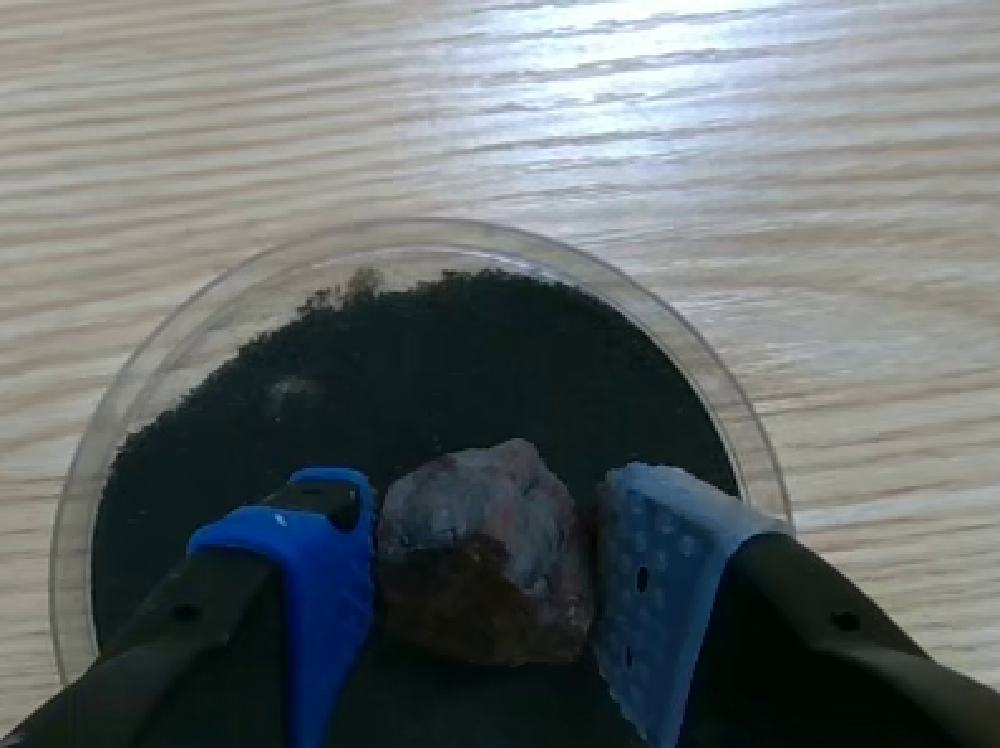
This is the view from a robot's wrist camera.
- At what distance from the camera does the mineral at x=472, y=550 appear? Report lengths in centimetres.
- It's 12.9cm away.
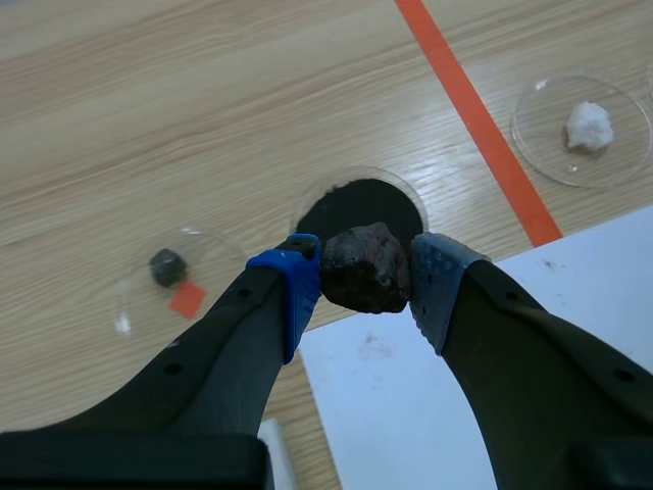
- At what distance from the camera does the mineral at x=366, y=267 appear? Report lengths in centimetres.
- It's 12.9cm away.
